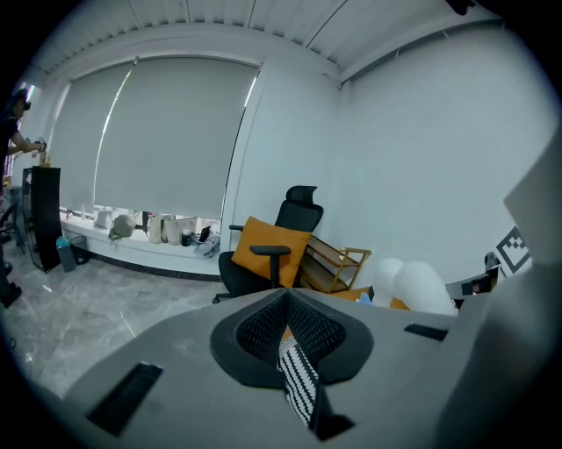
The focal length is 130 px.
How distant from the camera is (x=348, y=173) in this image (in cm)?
117.0

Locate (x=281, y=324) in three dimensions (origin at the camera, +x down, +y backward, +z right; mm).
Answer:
(82, -91, -1)

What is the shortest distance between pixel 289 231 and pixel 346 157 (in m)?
0.992

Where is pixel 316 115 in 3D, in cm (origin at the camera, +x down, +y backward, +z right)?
(-115.4, -116.8, 35.9)

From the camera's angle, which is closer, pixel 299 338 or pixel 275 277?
pixel 299 338

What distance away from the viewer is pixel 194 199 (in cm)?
121.3

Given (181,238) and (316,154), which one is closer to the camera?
(181,238)

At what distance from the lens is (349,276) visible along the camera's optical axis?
39.66 inches

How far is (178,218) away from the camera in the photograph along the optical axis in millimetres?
1115

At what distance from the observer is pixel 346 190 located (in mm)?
1176

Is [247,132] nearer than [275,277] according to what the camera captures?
No

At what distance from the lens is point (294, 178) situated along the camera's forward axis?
1.259m

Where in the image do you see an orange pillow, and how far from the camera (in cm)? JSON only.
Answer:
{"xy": [268, 241], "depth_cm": 88.2}

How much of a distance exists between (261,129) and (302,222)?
0.925 metres

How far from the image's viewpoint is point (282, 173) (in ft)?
3.982

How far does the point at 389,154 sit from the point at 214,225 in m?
1.737

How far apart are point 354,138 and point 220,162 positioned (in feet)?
4.469

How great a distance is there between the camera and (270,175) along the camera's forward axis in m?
1.192
